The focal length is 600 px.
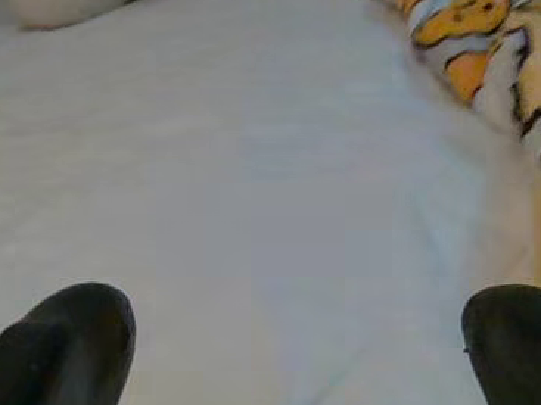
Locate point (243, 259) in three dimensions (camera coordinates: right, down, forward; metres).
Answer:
(-0.017, 0.039, 0.399)

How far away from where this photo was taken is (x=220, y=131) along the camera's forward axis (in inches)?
23.20

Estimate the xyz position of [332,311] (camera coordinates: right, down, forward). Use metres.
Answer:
(0.035, 0.062, 0.339)

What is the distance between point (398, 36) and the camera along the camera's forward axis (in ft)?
2.35

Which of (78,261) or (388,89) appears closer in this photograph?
(78,261)

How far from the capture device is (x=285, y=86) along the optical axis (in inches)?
25.91

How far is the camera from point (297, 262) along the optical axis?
38.6 cm

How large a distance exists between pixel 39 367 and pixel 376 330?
0.885ft

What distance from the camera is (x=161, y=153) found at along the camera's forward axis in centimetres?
57.3

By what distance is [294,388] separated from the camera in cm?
29.9

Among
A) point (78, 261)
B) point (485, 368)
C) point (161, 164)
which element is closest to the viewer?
point (485, 368)

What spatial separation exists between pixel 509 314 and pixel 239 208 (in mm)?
370

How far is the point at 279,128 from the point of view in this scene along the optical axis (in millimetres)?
567

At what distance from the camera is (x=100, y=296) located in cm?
9.8

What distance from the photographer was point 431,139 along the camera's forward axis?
1.597 ft

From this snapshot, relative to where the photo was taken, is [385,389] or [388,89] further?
[388,89]

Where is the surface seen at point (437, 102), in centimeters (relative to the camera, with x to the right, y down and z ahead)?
(14.7, -8.7, 54.3)

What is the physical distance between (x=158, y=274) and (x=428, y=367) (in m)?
0.19

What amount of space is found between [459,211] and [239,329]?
165 mm

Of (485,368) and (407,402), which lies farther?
(407,402)

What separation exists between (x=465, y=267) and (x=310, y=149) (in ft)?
0.67

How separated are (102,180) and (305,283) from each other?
0.27m

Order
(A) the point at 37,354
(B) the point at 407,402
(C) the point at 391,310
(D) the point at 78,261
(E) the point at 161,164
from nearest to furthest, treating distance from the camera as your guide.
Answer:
(A) the point at 37,354 < (B) the point at 407,402 < (C) the point at 391,310 < (D) the point at 78,261 < (E) the point at 161,164
